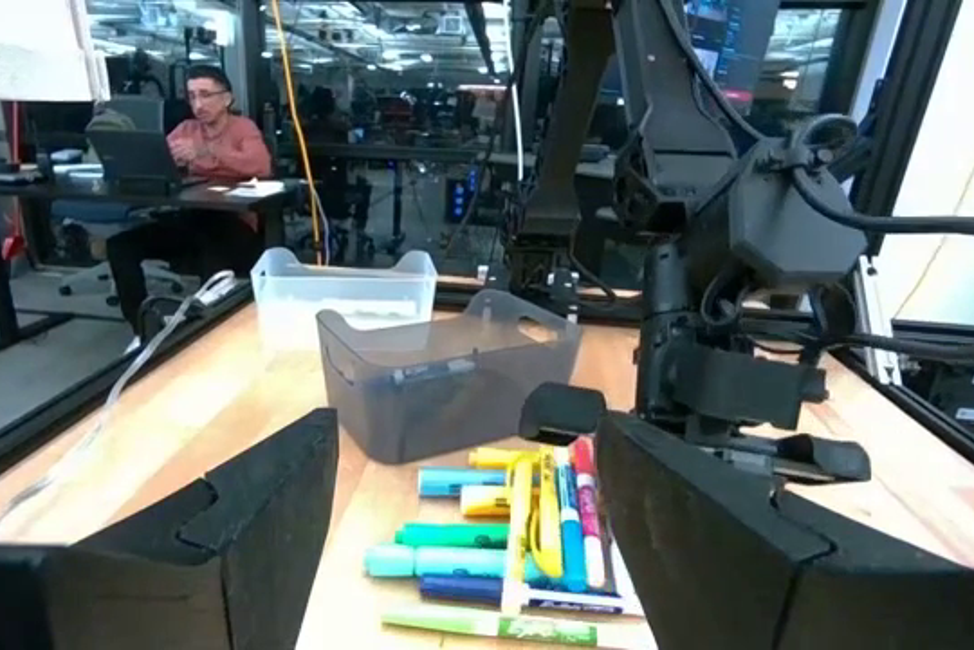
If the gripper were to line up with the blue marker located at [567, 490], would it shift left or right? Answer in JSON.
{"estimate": "right"}

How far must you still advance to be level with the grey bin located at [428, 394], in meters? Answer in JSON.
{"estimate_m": 0.277}

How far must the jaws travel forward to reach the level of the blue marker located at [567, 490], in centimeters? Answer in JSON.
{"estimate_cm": 21.0}

